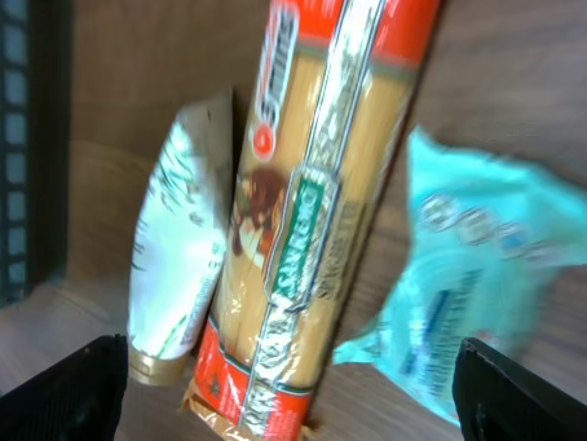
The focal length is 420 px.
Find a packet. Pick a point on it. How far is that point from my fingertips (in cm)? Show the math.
Where the fingertips would meet: at (287, 360), depth ≈ 9.5 cm
Packet: at (508, 225), depth ≈ 15.2 cm
Ahead = object depth - fingertip depth = 15.2 - 9.5 = 5.7 cm
Right of the fingertips ≈ 8.0 cm
Down from the fingertips ≈ -2.8 cm
Distance = √(ahead² + right² + down²) = √(5.7² + 8.0² + (-2.8)²) = 10.2 cm
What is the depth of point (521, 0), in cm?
16.9
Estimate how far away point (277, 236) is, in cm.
21.8
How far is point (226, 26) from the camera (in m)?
0.272
